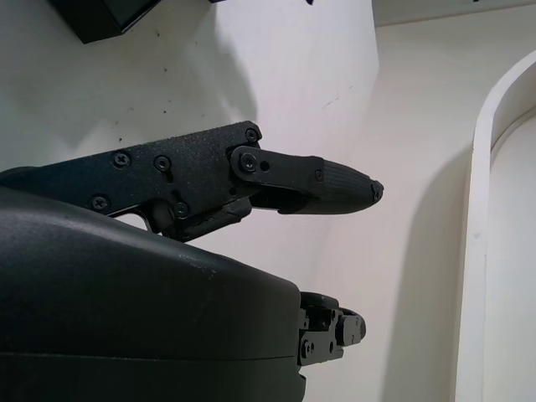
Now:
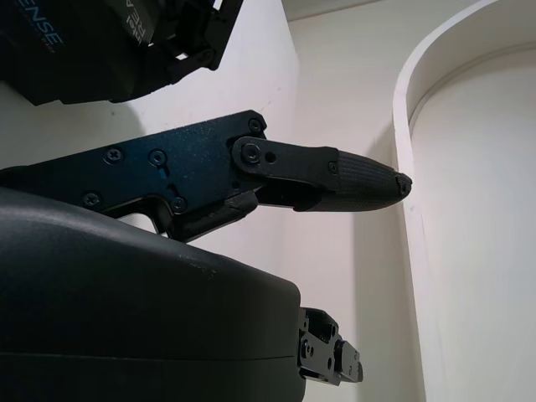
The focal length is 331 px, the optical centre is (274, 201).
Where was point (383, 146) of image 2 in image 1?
[459, 165]
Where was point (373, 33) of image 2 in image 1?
[470, 45]
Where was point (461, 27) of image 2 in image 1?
out of view
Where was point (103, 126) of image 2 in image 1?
[154, 83]
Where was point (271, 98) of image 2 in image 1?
[341, 95]
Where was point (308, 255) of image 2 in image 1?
[354, 267]
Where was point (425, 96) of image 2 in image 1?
[519, 119]
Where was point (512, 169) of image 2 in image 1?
out of view
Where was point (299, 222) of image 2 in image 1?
[351, 231]
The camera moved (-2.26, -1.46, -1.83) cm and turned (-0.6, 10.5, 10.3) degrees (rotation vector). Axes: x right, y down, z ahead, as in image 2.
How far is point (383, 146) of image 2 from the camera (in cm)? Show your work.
Same point in image 1: (459, 165)
Lens distortion: small
Without the rotation = (459, 165) rotated by (0.6, -10.5, -10.3) degrees = (378, 139)
Disparity in y = 139 - 146 = -7 px, too small to triangulate
Depth: about 116.4 cm
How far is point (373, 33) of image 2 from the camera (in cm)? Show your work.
Same point in image 1: (470, 45)
Lens distortion: small
Without the rotation = (470, 45) rotated by (0.6, -10.5, -10.3) degrees = (368, 28)
Disparity in x = 368 - 373 = -5 px, too small to triangulate
Depth: about 138.1 cm
